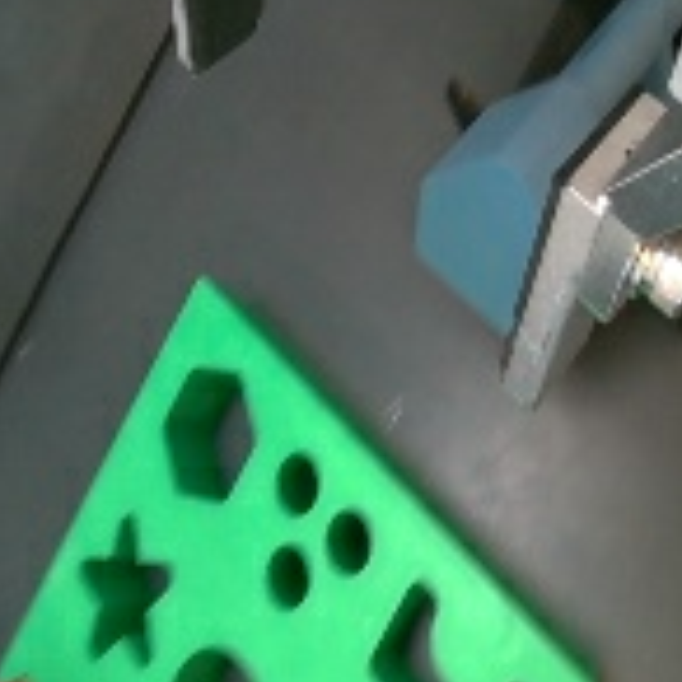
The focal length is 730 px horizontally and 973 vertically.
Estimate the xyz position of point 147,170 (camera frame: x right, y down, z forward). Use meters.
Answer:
(-0.123, -0.081, 0.457)

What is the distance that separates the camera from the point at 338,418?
34.1cm

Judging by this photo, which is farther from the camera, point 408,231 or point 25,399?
point 25,399

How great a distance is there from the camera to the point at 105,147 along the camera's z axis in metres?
0.462

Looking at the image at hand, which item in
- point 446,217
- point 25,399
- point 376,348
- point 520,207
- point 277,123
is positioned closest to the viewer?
point 520,207

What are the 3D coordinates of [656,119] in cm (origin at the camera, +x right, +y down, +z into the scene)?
(4.6, -2.4, 10.7)

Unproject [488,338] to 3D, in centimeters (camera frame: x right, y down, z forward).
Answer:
(7.3, -0.1, 36.6)

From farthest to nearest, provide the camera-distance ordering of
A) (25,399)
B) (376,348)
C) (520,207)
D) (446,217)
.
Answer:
(25,399) > (376,348) > (446,217) > (520,207)

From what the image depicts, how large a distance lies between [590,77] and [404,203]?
0.142 m

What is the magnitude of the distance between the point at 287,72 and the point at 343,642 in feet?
0.805

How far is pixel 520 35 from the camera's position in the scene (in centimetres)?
38.1

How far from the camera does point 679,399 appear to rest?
33.1 cm

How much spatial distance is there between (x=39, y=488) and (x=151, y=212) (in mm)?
148

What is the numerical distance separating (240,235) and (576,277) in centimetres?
32.8

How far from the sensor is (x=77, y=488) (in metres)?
0.443

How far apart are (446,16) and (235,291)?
164mm

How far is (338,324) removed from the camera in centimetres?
39.6

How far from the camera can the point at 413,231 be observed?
1.272 feet

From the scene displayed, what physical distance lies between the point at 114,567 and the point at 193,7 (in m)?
0.300

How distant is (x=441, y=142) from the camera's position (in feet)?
1.276

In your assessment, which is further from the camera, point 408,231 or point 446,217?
point 408,231

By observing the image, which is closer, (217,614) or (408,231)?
(217,614)

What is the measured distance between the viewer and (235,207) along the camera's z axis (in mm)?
429
